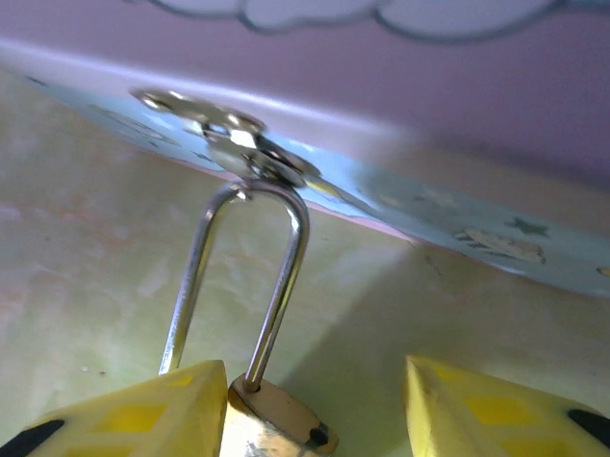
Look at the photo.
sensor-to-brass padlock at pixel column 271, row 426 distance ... 3.5 inches
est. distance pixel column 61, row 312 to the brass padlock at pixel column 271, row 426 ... 3.8 inches
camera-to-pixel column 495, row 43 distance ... 1.4 inches
